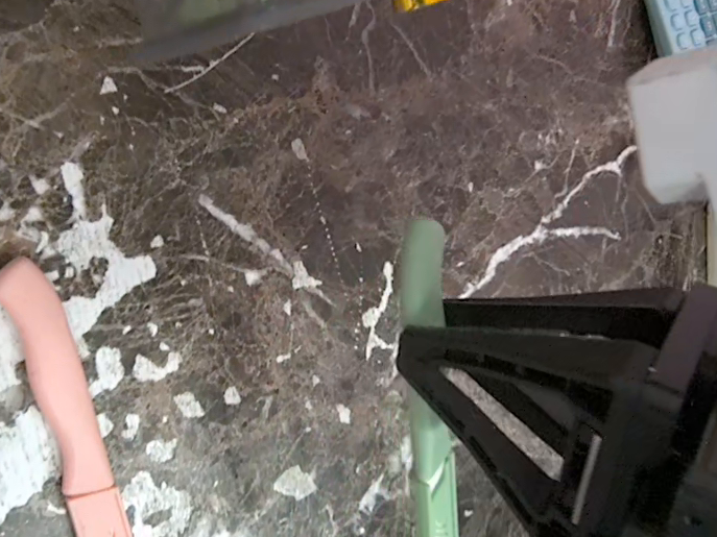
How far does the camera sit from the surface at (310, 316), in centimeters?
Roughly 33.3 cm from the viewpoint.

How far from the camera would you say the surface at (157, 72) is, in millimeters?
The depth is 281 mm.

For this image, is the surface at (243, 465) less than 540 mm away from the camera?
Yep

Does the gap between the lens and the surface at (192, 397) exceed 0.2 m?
Yep

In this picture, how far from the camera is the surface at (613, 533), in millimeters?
The camera is 185 mm from the surface at (613, 533).

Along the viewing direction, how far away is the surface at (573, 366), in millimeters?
That's 198 mm.

